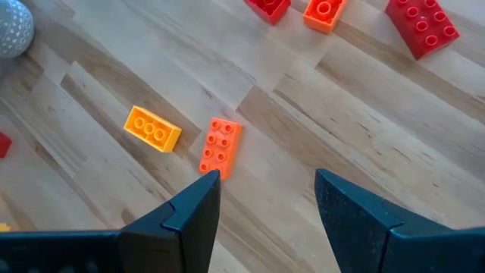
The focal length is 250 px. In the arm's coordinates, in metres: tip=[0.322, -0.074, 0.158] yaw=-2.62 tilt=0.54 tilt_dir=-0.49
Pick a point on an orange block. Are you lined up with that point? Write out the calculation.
Orange block: pixel (220, 146)
Spot straight below the gripper: (302, 169)
Offset right in the picture ≈ -0.086 m
Offset up in the picture ≈ 0.024 m
Picture right, in the arm's axes = (cos(yaw), sin(yaw)) = (cos(-2.62), sin(-2.62)) = (-0.867, -0.498)
Picture up, in the arm's axes = (-sin(yaw), cos(yaw)) = (0.498, -0.867)
Move = offset right × picture right + offset up × picture up = -0.086 × (-0.867, -0.498) + 0.024 × (0.498, -0.867) = (0.087, 0.022) m
New position = tip + move = (0.322, -0.074) + (0.087, 0.022) = (0.409, -0.052) m
Length of the move = √(0.087² + 0.022²) = 0.090 m
Lined up (within 0.02 m)? 0.090 ≥ 0.02, so no
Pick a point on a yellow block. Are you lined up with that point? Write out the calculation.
Yellow block: pixel (152, 128)
Spot straight below the gripper: (302, 169)
Offset right in the picture ≈ -0.169 m
Offset up in the picture ≈ 0.045 m
Picture right, in the arm's axes = (cos(yaw), sin(yaw)) = (cos(-2.62), sin(-2.62)) = (-0.867, -0.498)
Picture up, in the arm's axes = (-sin(yaw), cos(yaw)) = (0.498, -0.867)
Move = offset right × picture right + offset up × picture up = -0.169 × (-0.867, -0.498) + 0.045 × (0.498, -0.867) = (0.169, 0.045) m
New position = tip + move = (0.322, -0.074) + (0.169, 0.045) = (0.491, -0.029) m
Length of the move = √(0.169² + 0.045²) = 0.175 m
Lined up (within 0.02 m)? 0.175 ≥ 0.02, so no
